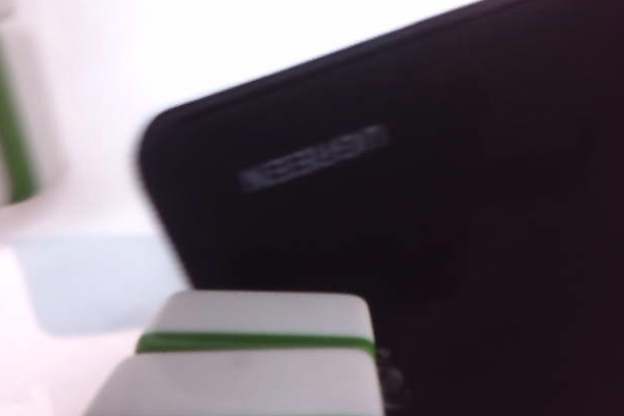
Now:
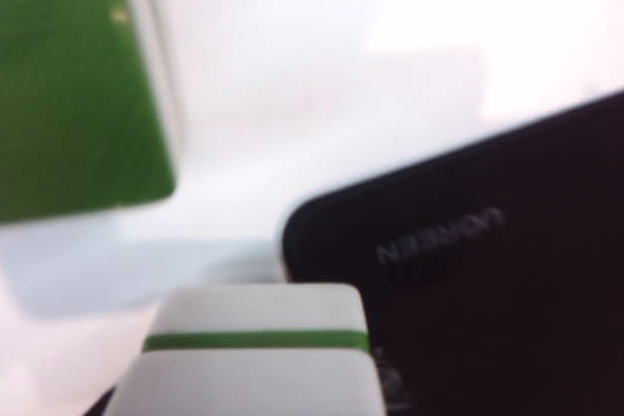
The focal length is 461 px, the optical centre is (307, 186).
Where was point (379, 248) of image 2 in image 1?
[242, 173]
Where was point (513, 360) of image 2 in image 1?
[423, 316]
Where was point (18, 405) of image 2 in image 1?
out of view
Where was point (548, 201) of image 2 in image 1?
[432, 119]
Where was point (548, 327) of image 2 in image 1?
[458, 277]
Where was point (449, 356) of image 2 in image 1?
hidden
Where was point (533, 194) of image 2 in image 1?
[414, 109]
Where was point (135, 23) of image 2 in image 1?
moved
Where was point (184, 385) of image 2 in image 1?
moved
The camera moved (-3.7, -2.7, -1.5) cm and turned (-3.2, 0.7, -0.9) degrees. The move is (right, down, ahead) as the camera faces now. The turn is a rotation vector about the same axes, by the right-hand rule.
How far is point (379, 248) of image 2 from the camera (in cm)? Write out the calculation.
Same point in image 1: (242, 173)
Lens distortion: small
Corrected for the turn = (242, 173) rotated by (3.2, -0.7, 0.9) degrees = (236, 146)
Disparity in x = 236 - 379 = -143 px
Pixels from centre = 236 - 307 = -71 px
Depth = (focal length * move right - pixels from centre * move ahead) / disparity = (461 * (-3.7) - (-71) * (-1.5)) / (-143) = (-1705.7 - 106.5) / (-143) = -1812.2 / (-143) = 12.7 cm
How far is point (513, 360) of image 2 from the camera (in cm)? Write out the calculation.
Same point in image 1: (423, 316)
Lens distortion: small
Corrected for the turn = (423, 316) rotated by (3.2, -0.7, 0.9) degrees = (414, 290)
Disparity in x = 414 - 513 = -99 px
Pixels from centre = 414 - 307 = 107 px
Depth = (focal length * move right - pixels from centre * move ahead) / disparity = (461 * (-3.7) - 107 * (-1.5)) / (-99) = (-1705.7 - (-160.5)) / (-99) = -1545.2 / (-99) = 15.6 cm
